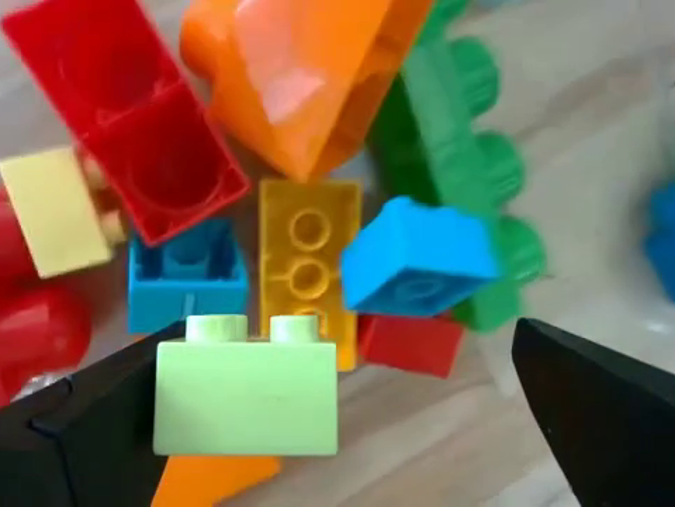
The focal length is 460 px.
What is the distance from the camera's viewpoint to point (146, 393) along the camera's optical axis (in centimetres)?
8.0

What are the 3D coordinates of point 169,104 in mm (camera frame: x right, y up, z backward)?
(-40, 35, -105)

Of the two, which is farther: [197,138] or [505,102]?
[505,102]

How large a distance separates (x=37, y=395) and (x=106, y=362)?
0.013 m

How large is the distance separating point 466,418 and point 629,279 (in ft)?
0.316

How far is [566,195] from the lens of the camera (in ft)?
0.633

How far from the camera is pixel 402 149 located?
0.488 ft

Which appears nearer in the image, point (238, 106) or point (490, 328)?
point (238, 106)

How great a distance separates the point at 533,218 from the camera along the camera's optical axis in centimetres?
19.1

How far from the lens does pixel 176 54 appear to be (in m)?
0.146

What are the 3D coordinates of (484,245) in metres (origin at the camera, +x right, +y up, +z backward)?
(0.041, 0.002, -0.131)

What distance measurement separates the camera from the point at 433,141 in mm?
137

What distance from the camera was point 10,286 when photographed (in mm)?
126

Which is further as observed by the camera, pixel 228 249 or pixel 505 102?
pixel 505 102

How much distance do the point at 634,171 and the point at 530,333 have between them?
5.49 inches

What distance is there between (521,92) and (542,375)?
0.125 metres

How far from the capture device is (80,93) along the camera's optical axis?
4.05 inches
